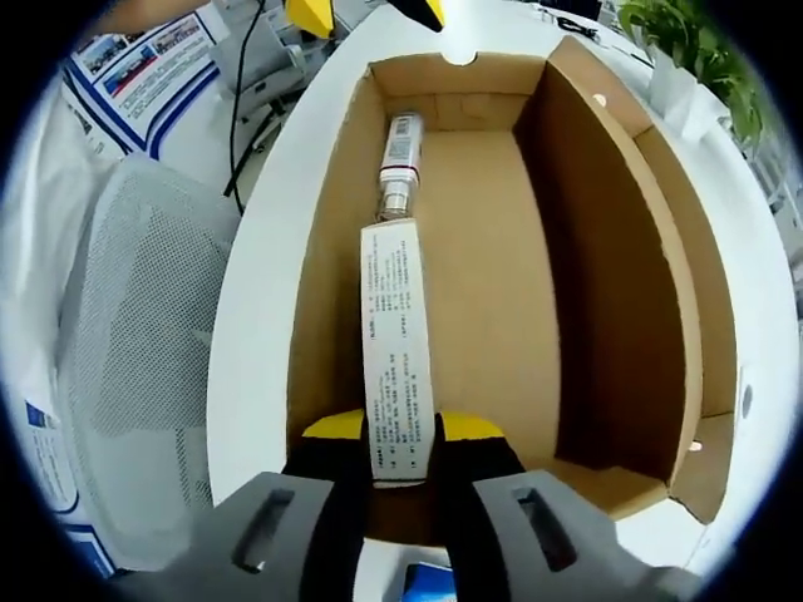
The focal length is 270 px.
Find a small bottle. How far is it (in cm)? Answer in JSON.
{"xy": [398, 163], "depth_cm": 18.1}
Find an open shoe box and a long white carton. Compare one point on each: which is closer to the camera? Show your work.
Open shoe box: at (496, 251), depth ~ 17.7 cm
Long white carton: at (398, 351), depth ~ 10.4 cm
Compare the depths: 10.4 < 17.7
Answer: long white carton
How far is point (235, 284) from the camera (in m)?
0.215
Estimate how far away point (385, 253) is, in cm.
11.9
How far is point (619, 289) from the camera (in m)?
0.106
